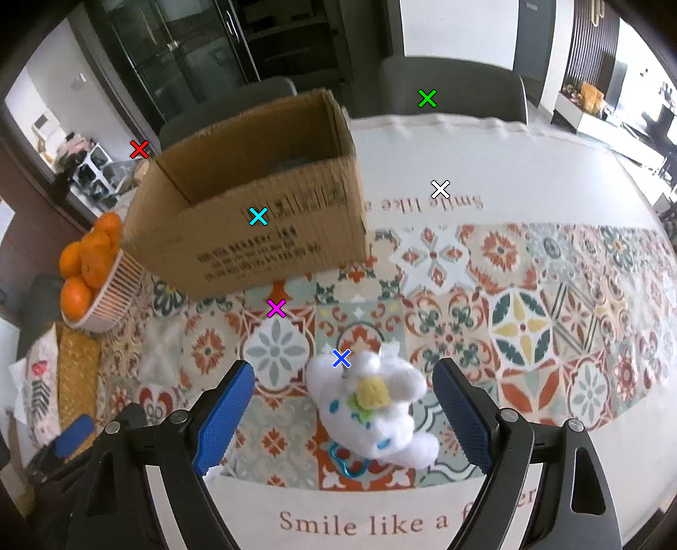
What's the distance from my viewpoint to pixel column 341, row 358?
257 mm.
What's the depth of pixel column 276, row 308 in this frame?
292 mm.
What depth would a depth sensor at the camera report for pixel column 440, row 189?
330 mm.
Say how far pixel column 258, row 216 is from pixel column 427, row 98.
488 mm.
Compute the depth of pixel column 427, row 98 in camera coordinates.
423 mm.
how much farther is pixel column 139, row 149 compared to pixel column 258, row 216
896 mm.
